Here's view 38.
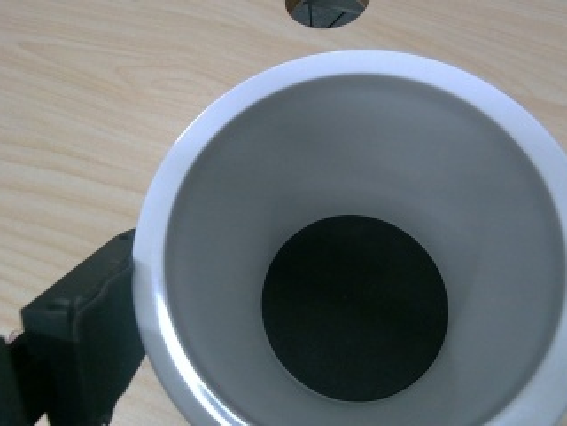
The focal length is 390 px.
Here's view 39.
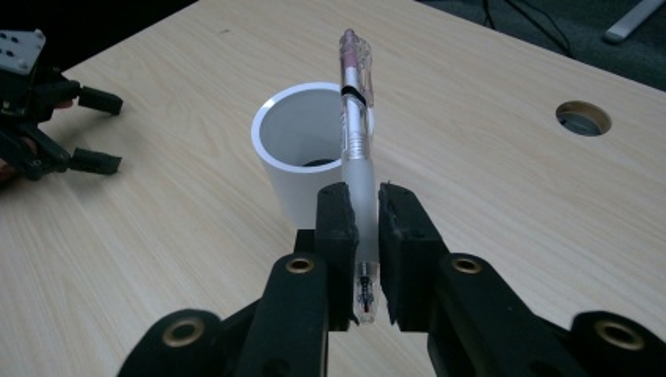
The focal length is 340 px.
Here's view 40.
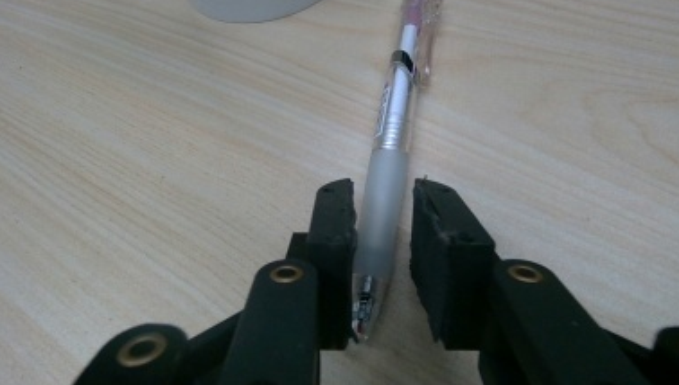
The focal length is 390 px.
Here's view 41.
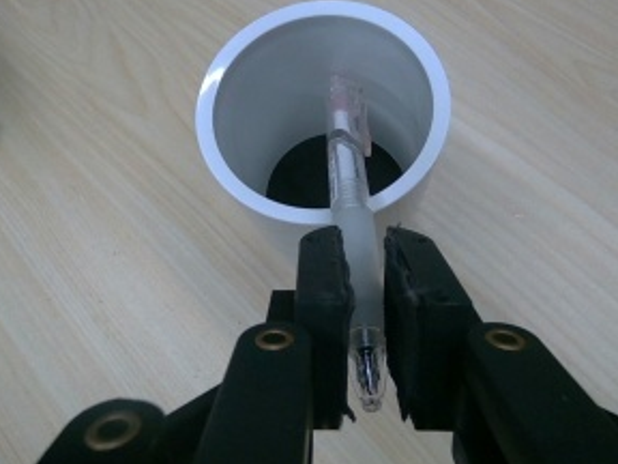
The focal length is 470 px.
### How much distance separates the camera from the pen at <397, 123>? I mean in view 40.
Its depth is about 0.124m.

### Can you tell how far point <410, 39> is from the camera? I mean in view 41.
Roughly 0.162m.

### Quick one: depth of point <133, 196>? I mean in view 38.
About 0.195m.

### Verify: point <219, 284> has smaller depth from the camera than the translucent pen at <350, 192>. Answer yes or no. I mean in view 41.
No.

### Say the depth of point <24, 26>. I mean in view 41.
Point <24, 26> sits about 0.309m away.

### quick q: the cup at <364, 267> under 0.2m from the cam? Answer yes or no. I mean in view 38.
Yes.

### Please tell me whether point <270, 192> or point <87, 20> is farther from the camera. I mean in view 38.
point <87, 20>

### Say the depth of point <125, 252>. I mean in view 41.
Roughly 0.253m from the viewpoint.

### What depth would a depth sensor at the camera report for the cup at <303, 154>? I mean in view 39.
Approximately 0.313m.

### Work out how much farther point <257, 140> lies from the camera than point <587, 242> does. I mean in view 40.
Point <257, 140> is farther by 0.033m.

